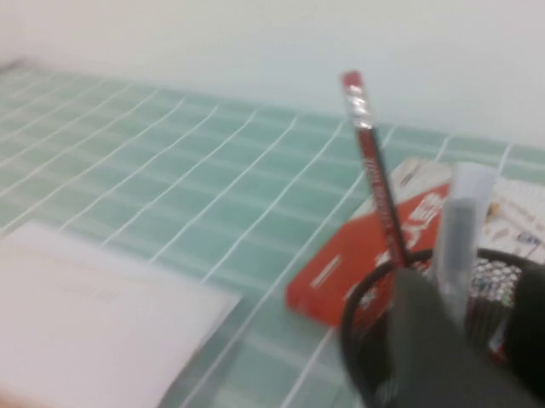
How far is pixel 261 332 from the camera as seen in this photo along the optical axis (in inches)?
13.26

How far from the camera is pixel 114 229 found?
45.4 centimetres

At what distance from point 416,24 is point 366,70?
0.228ft

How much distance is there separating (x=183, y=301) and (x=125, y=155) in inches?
10.17

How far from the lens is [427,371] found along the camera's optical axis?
0.07 meters

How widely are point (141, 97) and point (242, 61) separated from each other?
17.8 cm

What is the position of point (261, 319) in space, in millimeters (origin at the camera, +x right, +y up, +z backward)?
(-3, -74, -346)

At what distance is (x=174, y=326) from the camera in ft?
1.13

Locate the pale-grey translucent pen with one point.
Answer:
[459, 226]

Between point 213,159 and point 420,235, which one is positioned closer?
point 420,235

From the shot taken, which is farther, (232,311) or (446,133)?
(446,133)

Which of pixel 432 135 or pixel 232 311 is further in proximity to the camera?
pixel 432 135

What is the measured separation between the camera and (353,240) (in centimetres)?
37.4

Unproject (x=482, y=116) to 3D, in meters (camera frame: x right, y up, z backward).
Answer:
(0.205, 0.089, -0.490)

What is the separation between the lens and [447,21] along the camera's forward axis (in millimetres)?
458

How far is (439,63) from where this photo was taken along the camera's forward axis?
0.48 meters

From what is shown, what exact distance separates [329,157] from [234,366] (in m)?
0.26

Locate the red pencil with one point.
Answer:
(375, 186)

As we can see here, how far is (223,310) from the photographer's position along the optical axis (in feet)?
1.17
